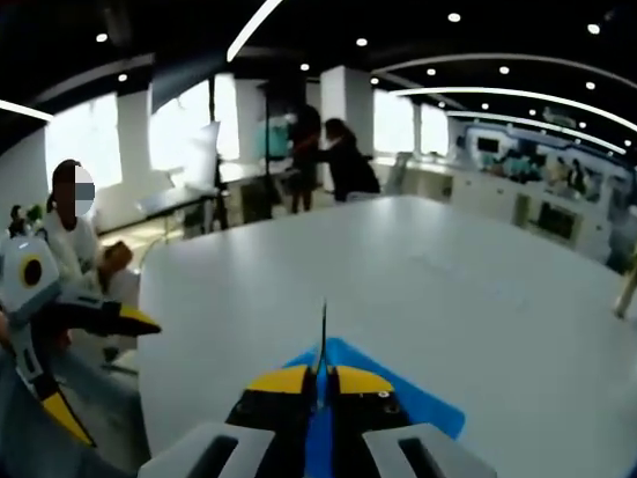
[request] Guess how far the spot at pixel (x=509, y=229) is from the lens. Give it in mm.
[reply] 724 millimeters
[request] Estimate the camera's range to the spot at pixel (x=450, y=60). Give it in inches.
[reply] 109.3 inches
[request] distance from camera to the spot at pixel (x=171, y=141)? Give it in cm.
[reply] 313.6 centimeters
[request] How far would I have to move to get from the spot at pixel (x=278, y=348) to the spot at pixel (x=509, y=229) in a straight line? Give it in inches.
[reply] 35.5 inches
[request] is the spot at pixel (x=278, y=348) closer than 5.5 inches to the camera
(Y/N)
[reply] N
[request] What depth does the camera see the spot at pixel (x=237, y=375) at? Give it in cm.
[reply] 25.4 centimeters
